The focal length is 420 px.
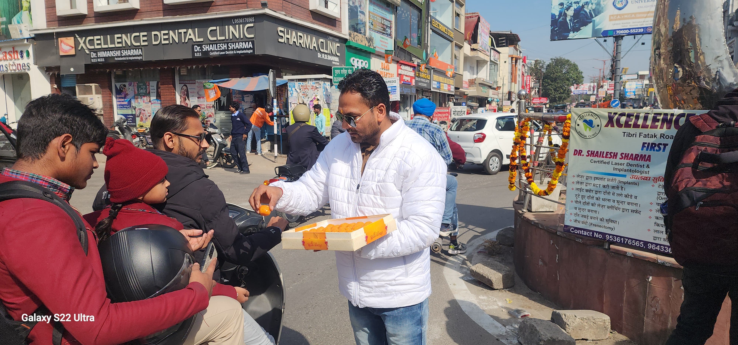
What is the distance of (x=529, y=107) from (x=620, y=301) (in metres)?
23.8

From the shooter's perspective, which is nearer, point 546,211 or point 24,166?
point 24,166

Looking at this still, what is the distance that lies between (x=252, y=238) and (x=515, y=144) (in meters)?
3.62

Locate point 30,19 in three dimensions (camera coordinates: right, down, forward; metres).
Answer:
(-13.63, -6.15, 16.94)

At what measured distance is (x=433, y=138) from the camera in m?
5.10

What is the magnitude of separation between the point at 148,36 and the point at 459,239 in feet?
44.7

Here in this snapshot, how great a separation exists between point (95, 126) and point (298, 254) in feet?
13.0

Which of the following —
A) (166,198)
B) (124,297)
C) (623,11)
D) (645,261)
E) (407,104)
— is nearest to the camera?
(124,297)

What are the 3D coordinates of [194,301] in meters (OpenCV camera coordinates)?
(-0.65, 0.48, 1.55)

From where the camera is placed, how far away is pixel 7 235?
1.22m

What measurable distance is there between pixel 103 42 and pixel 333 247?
17.2 metres

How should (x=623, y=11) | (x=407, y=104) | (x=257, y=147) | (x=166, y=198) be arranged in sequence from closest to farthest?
(x=166, y=198)
(x=257, y=147)
(x=623, y=11)
(x=407, y=104)

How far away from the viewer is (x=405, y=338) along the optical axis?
214 cm

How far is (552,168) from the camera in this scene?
6.04m

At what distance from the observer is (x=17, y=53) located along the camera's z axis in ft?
56.6

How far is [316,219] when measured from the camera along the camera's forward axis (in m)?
7.00

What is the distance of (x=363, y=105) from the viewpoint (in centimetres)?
209

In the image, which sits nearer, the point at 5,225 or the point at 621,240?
the point at 5,225

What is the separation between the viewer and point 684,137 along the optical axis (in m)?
2.31

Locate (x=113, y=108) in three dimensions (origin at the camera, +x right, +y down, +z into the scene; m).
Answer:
(-10.04, -2.51, 16.52)

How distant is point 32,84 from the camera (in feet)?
56.2

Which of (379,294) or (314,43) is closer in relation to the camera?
(379,294)

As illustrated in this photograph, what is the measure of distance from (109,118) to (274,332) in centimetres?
1711
